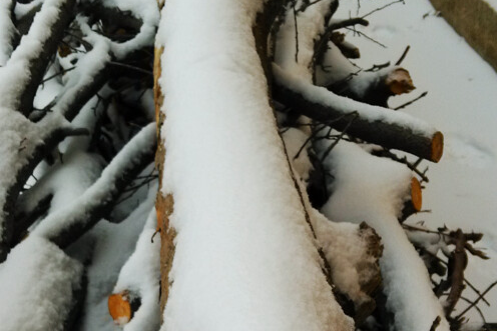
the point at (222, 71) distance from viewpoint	1.24 m
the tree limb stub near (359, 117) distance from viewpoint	1.63 m
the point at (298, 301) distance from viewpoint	0.88 m
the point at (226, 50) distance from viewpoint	1.29 m
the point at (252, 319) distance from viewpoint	0.87 m
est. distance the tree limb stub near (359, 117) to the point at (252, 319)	0.88 m
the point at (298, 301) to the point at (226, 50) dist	0.56 m
